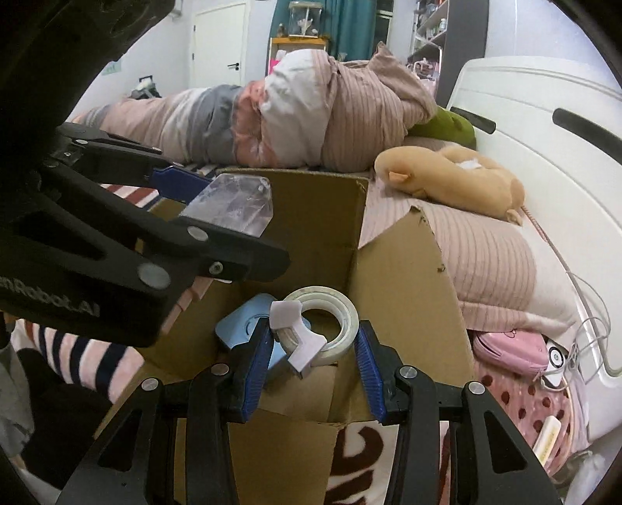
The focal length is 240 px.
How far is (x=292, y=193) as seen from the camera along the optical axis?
0.19 metres

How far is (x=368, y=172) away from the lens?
2.100ft

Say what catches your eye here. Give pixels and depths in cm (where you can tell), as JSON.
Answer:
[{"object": "rolled duvet", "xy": [272, 117], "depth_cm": 49.2}, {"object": "pink pouch", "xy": [509, 346]}, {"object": "bottle", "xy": [233, 206], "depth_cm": 10.2}, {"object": "green plush", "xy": [451, 124], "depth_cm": 57.6}, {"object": "box", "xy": [392, 268], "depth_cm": 15.8}]

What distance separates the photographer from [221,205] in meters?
0.10

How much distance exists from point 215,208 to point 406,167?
37.2 cm

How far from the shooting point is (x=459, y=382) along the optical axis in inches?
3.08

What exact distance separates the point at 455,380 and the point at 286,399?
176 millimetres

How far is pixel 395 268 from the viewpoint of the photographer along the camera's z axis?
156 mm

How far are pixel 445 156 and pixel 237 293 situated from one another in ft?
1.81

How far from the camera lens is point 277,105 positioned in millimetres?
471

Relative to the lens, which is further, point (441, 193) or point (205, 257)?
point (441, 193)

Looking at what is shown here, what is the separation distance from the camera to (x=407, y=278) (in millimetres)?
141

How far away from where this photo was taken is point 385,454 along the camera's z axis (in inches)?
6.46

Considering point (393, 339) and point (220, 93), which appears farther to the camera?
point (220, 93)

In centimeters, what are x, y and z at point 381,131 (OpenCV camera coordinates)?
(17.0, -31.9, 49.3)

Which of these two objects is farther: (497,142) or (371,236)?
(497,142)

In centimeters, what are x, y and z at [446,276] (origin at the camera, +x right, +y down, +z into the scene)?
(7.5, 0.6, 11.7)

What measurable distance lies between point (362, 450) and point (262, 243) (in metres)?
0.21
